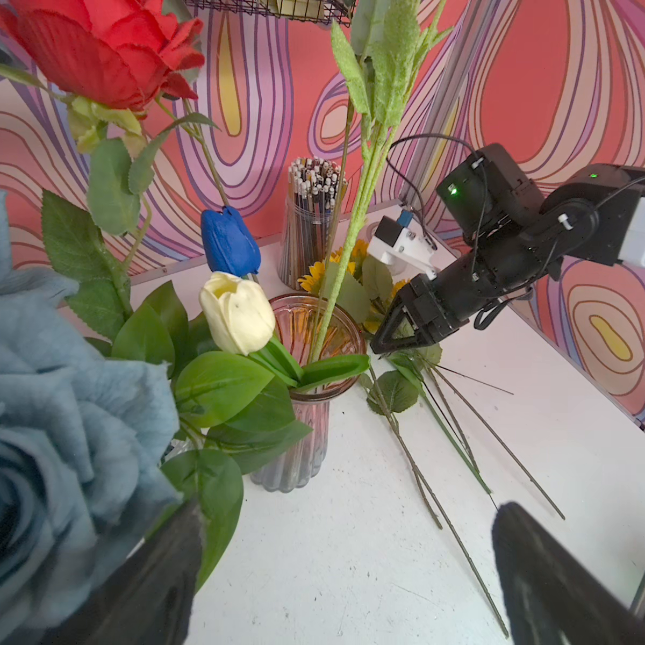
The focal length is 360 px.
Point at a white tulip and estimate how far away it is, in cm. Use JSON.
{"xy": [234, 303], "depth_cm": 17.2}
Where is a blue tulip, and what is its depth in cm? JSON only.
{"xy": [231, 247], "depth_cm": 21.9}
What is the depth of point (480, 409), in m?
0.552
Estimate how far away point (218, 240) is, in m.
0.217
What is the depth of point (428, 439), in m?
0.502
